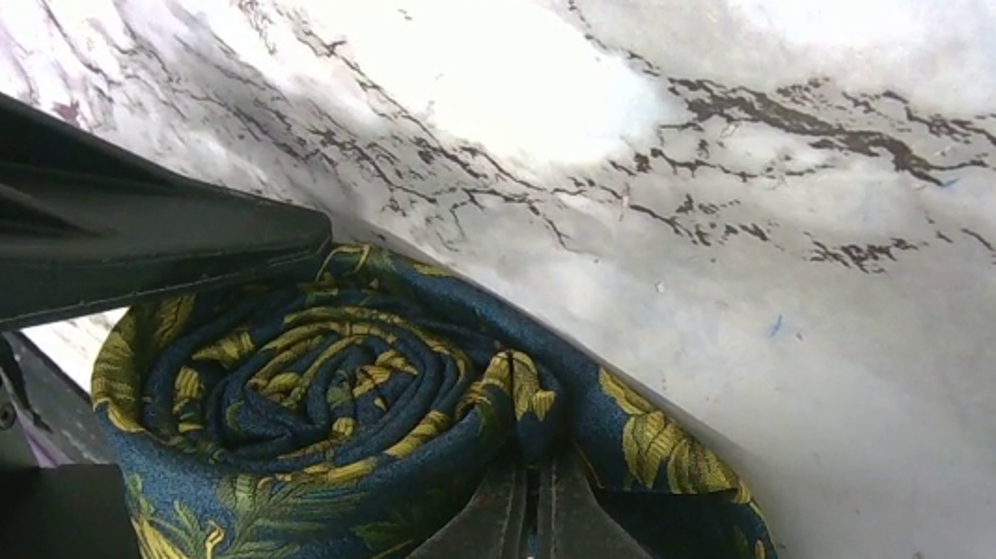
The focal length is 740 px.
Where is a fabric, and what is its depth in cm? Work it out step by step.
Pixel: (301, 429)
Endpoints: (99, 419), (663, 412)
Apparent size = sqrt((663 - 99)^2 + (419 - 412)^2) = 564 px
Actual size ≈ 9.1 cm
Distance from the camera = focal length * actual size / apparent size = 740 * 9.1 / 564 = 11.9 cm
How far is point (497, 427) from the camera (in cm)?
12.2
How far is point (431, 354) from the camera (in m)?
0.13
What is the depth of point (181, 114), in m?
0.17
